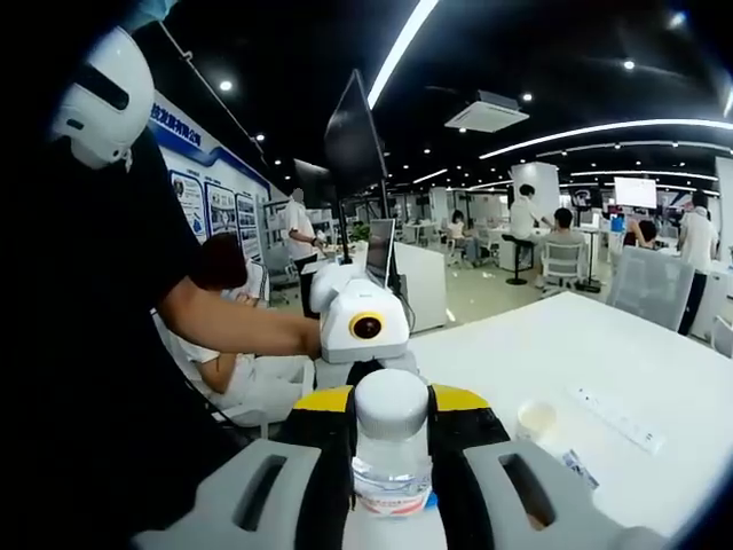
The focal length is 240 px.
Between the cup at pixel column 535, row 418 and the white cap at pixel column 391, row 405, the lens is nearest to the white cap.
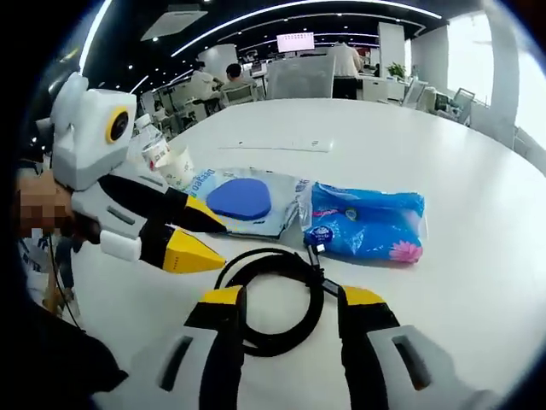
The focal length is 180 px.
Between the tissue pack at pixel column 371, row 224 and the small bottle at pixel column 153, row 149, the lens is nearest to the tissue pack.
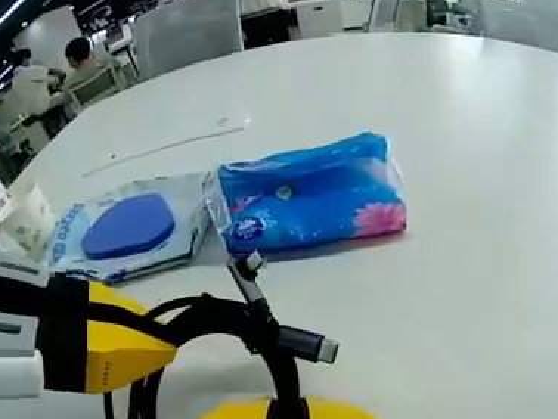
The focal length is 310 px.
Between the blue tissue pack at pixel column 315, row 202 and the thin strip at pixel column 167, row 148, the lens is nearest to the blue tissue pack.
